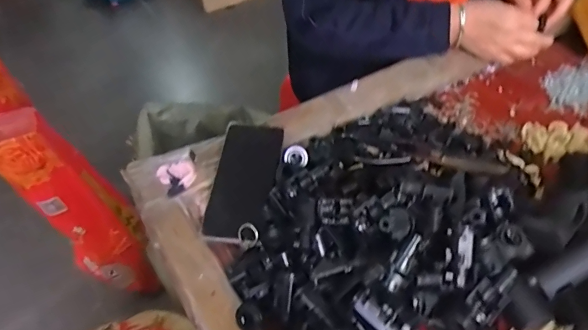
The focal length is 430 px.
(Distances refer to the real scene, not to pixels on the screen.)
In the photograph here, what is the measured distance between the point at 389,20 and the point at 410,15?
0.032 meters

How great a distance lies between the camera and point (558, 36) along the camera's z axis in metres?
0.727

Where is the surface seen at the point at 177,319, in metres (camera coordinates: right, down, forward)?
(-0.269, 0.356, 0.981)

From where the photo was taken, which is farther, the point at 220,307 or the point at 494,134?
the point at 494,134

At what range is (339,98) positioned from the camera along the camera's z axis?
0.604 metres

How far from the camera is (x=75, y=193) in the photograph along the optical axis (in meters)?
0.834

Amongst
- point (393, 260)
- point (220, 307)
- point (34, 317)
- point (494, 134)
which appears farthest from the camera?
point (34, 317)

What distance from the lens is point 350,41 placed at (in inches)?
25.50

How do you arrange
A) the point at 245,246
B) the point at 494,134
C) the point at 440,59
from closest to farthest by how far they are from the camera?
the point at 245,246, the point at 494,134, the point at 440,59

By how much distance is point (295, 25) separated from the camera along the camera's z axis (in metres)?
0.661

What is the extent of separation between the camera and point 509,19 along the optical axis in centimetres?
60.4

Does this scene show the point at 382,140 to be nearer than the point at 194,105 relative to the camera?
Yes

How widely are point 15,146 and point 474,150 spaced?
0.709 meters

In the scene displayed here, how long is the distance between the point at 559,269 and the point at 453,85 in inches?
14.62

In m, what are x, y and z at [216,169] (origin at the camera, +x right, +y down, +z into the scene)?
(-0.096, 0.005, 0.526)

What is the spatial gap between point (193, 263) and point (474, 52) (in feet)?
1.644

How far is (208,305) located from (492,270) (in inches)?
10.26

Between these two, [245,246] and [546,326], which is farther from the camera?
[245,246]

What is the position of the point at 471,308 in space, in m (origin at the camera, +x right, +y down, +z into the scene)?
(0.149, 0.120, 0.359)

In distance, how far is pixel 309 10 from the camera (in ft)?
2.104

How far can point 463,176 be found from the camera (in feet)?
1.443

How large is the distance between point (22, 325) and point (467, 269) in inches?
52.89

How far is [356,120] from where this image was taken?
57.3 cm
